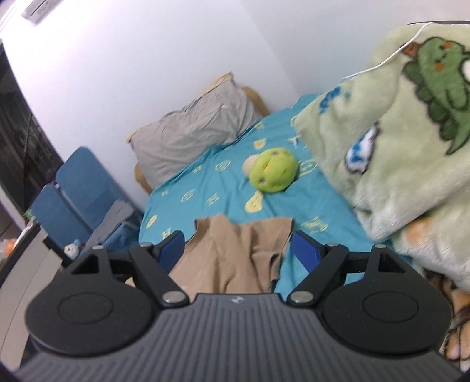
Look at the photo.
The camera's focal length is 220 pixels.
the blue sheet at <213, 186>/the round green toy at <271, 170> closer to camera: round green toy
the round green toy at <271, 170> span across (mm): 143
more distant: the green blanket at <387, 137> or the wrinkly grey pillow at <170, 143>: wrinkly grey pillow
